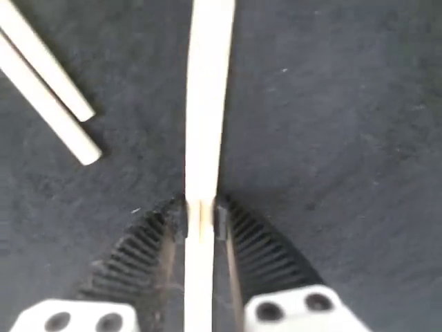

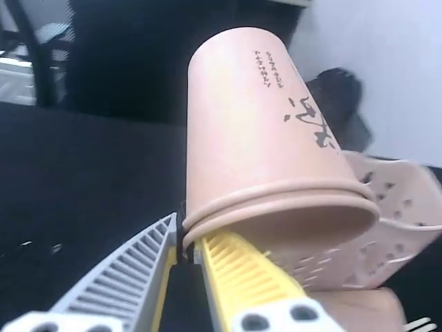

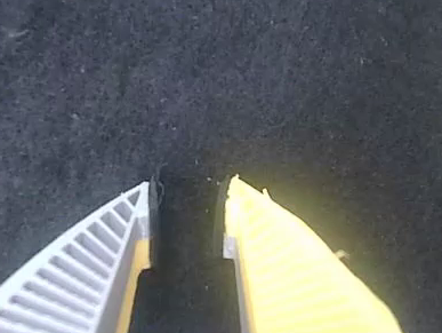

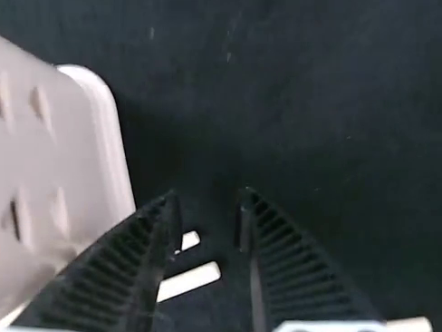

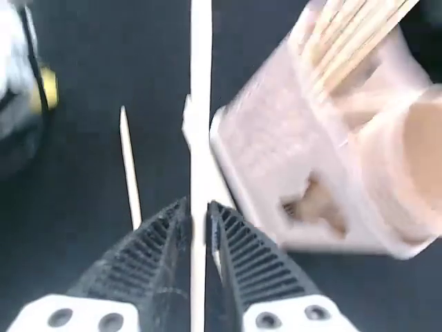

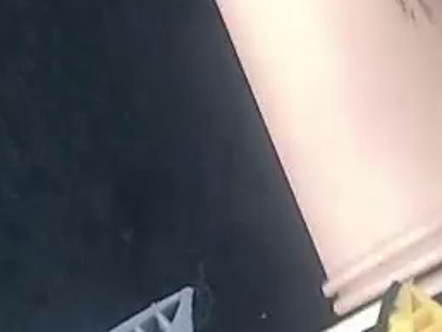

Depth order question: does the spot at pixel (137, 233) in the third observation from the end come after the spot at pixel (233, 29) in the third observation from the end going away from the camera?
no
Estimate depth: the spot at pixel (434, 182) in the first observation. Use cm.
I'd say 11.5cm.
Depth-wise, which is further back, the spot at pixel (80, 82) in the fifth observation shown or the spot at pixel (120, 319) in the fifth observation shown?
The spot at pixel (80, 82) in the fifth observation shown.
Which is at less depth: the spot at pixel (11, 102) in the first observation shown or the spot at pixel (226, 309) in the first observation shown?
It looks like the spot at pixel (11, 102) in the first observation shown is nearer.
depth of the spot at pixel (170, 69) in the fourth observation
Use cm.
I'd estimate 14.4cm.
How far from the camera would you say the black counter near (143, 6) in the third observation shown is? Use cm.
Roughly 11.8cm.
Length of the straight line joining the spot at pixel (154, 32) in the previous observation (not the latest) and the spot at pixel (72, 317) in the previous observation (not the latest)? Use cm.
Best guess: 28.3cm.
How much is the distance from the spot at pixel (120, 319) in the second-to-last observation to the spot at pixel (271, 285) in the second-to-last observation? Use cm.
I get 4.0cm.
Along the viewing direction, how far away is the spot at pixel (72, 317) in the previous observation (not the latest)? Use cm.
7.2cm or so.
